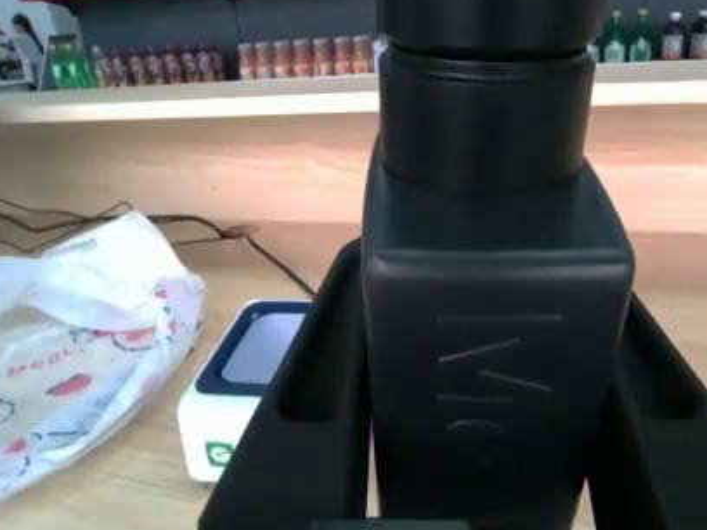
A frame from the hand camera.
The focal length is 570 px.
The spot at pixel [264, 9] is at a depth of 2.268 metres.
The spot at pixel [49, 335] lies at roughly 0.526 metres from the camera.
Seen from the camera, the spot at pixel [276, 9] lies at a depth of 2.253 metres.
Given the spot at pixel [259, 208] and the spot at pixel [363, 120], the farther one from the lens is the spot at pixel [259, 208].
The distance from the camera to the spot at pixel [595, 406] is 0.079 metres.
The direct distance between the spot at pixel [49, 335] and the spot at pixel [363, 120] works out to 0.384 metres.
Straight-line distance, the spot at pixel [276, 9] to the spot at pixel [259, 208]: 1.758 metres.
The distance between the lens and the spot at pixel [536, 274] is 0.070 metres.
